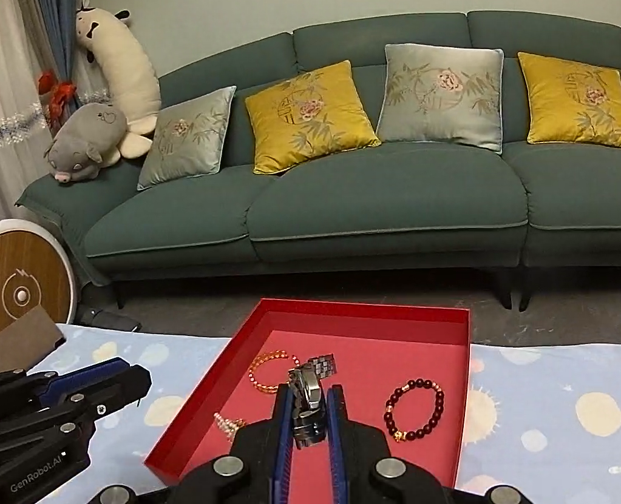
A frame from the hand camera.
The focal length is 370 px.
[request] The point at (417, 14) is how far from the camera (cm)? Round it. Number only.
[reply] 123
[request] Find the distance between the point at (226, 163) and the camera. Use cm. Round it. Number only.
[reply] 144
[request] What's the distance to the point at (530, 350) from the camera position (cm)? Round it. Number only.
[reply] 33
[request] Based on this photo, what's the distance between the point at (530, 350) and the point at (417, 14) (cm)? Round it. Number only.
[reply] 140
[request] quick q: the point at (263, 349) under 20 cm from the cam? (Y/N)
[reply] N.
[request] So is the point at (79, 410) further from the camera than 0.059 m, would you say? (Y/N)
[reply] Y.
